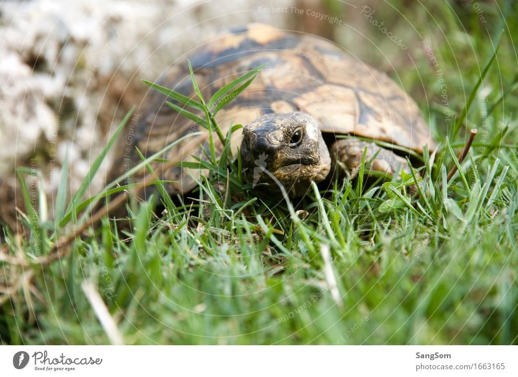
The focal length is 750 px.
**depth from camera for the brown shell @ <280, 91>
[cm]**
32.0

